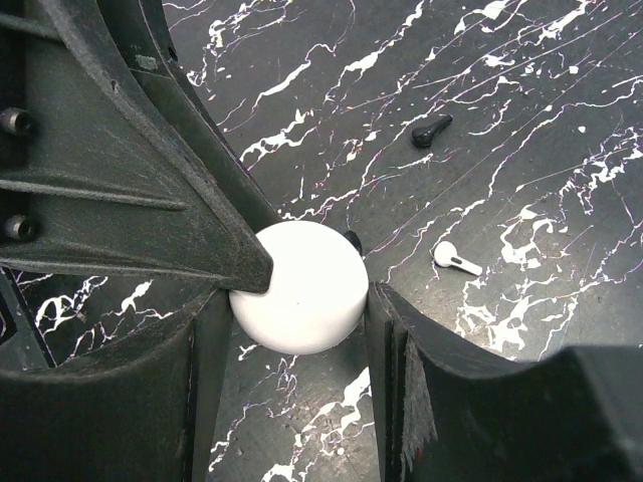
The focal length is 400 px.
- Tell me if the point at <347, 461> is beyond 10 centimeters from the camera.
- yes
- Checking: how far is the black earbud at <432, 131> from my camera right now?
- about 28.3 centimeters
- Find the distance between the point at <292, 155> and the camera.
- about 31.4 centimeters
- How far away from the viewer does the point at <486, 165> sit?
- about 28.0 centimeters
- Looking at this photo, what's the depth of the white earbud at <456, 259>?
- about 25.4 centimeters
